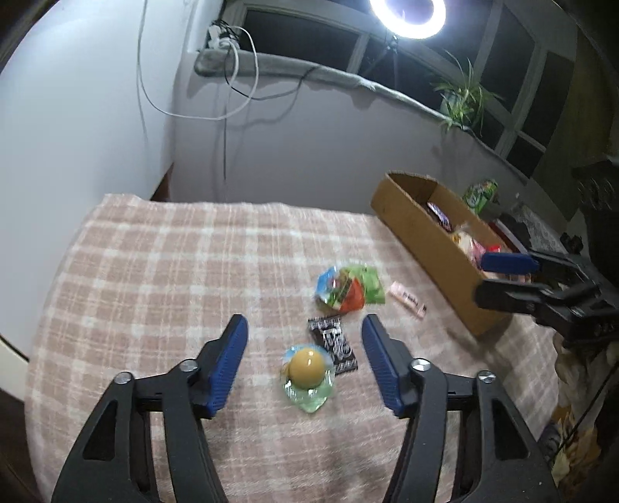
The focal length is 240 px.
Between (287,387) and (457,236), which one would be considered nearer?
(287,387)

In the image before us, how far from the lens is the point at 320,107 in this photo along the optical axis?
0.530 metres

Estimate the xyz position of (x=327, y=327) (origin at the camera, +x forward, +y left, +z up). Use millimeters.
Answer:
(180, -17, -55)

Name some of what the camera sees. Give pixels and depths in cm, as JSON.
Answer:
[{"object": "cardboard box", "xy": [418, 231], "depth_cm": 26.8}, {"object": "plant", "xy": [462, 92], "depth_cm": 49.9}, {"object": "pink packet", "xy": [407, 300], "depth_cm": 22.7}, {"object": "orange wedge", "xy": [353, 300], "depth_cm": 20.0}, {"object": "black packet", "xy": [335, 344], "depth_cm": 17.0}, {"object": "yellow jelly cup", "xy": [308, 367], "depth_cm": 14.4}]

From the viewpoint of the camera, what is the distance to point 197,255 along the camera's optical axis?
202 millimetres

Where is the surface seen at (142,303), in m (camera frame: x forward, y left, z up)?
(0.153, 0.129, -0.036)

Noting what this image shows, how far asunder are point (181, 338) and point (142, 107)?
0.393m

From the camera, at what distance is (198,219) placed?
0.761ft

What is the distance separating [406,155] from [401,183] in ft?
1.373

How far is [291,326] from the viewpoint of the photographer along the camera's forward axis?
0.593 feet

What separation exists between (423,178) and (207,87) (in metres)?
0.525

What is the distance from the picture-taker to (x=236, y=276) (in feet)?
0.654

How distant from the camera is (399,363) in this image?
7.6cm

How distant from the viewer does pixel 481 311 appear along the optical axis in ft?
0.665

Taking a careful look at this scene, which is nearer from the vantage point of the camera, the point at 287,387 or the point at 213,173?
the point at 287,387

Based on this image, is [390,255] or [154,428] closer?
[154,428]

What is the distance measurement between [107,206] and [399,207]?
0.363 m

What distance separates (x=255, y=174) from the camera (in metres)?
0.640
